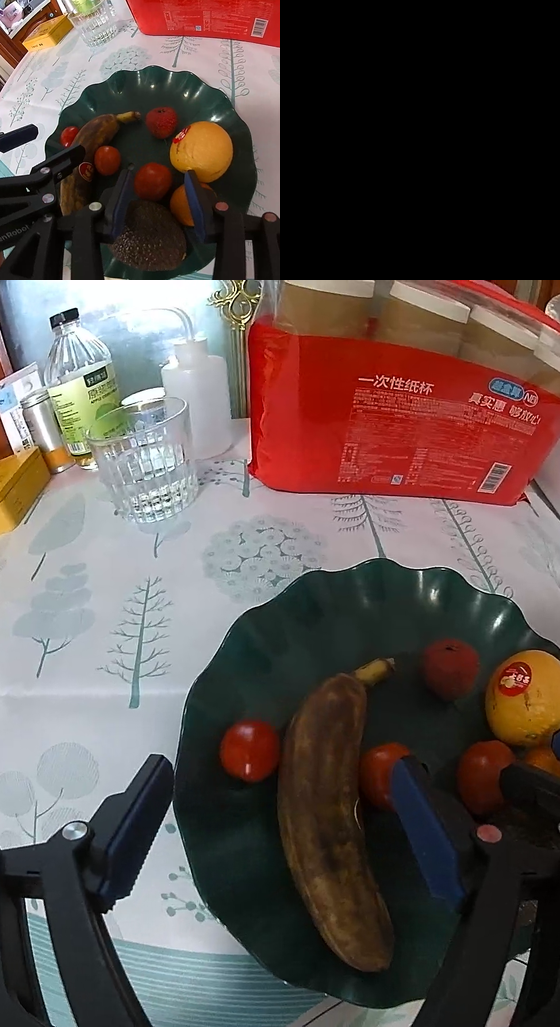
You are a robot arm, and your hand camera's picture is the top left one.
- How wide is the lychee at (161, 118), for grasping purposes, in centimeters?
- Something like 3.2 cm.
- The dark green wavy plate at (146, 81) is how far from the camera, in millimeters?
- 204 mm from the camera.
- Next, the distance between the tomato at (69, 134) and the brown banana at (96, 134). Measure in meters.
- Best guess: 0.043 m.
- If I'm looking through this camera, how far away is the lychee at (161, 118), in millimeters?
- That's 165 mm.
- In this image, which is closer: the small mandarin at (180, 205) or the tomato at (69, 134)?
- The small mandarin is in front.
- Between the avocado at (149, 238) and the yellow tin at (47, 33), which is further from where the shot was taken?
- Farther: the yellow tin
